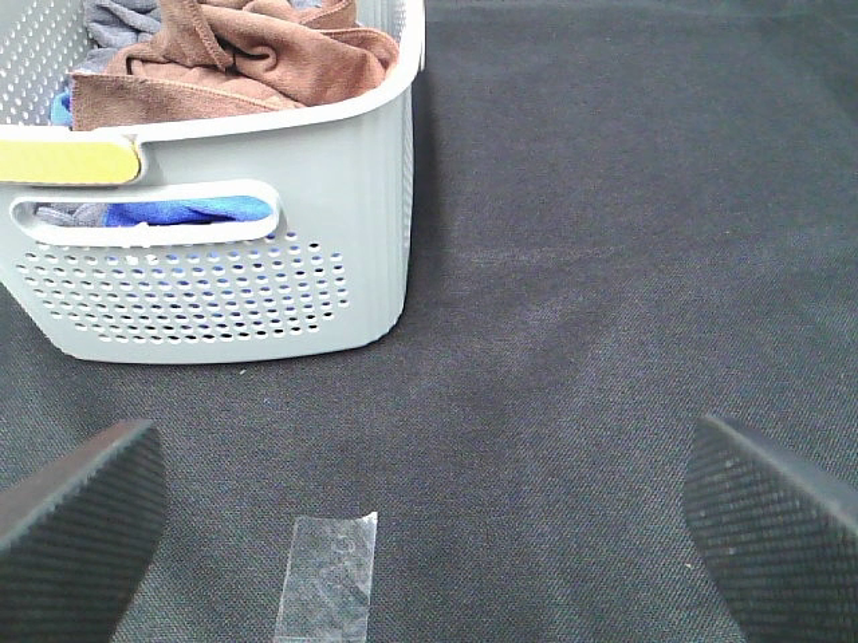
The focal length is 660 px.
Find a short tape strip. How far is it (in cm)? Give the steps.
Position in the image: (333, 569)
Edge pixels: (285, 572), (372, 582)
Size in the image = √((372 − 285)² + (582 − 572)²) = 88 px
True size ≈ 4.5 cm
Distance = focal length × true size ÷ size in the image = 660 × 4.5 ÷ 88 = 33.8 cm
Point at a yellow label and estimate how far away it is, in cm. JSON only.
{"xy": [67, 158], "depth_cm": 27.3}
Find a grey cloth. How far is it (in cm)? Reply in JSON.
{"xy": [126, 22], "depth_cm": 53.7}
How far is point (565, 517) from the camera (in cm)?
36.0
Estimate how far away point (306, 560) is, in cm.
34.6
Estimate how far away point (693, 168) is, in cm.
54.5
